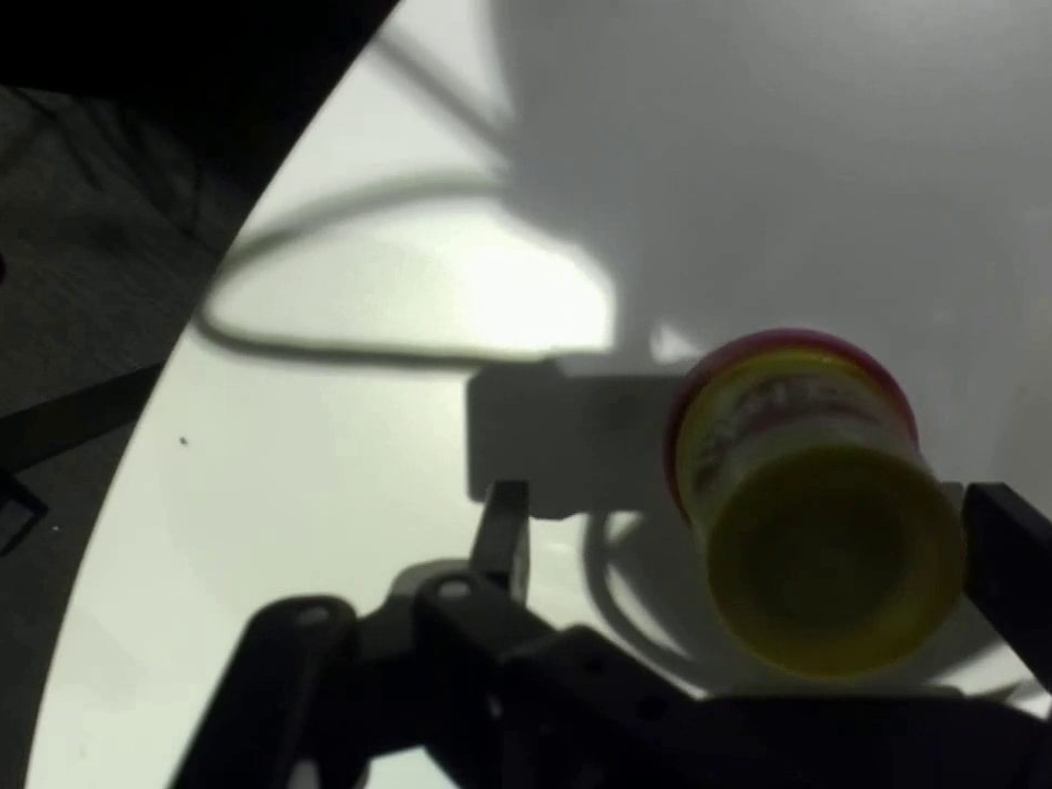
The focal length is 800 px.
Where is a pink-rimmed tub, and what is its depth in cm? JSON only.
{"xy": [826, 548], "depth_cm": 12.1}
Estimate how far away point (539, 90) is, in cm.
15.7
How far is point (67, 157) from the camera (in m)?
1.001
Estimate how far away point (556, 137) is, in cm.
15.9
